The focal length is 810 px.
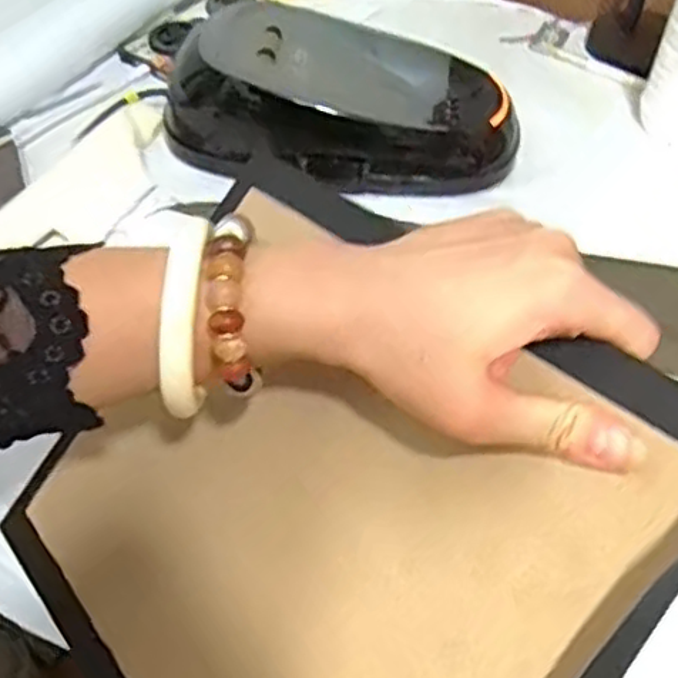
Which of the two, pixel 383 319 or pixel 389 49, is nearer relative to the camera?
pixel 383 319

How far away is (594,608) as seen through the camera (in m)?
0.267

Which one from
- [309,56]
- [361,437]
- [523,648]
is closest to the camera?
[523,648]

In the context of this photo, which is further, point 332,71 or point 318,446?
point 332,71

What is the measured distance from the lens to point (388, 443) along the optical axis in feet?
1.077

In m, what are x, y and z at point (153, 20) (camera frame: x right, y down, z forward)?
(-0.183, -0.315, 0.812)

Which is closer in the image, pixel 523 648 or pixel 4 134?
pixel 523 648

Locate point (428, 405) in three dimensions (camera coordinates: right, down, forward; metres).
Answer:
(0.032, 0.023, 0.286)

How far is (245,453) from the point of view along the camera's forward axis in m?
0.379

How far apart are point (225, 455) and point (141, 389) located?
7.7 cm

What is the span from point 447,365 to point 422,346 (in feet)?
0.037

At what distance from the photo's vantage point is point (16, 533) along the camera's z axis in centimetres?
46.1

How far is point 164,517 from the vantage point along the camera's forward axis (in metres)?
0.394

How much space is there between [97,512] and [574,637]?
0.826 feet

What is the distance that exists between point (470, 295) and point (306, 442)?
111 millimetres

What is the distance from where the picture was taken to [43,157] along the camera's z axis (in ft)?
2.430

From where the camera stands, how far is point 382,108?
703 mm

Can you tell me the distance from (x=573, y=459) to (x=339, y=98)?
49.4 centimetres

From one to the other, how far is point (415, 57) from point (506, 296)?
1.658ft

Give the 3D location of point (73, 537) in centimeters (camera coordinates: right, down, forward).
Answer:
(-13.3, 10.0, 42.4)

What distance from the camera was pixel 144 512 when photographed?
1.317 feet

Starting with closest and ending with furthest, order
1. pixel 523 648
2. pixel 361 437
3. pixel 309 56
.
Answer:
pixel 523 648 → pixel 361 437 → pixel 309 56

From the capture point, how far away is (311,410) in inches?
14.10
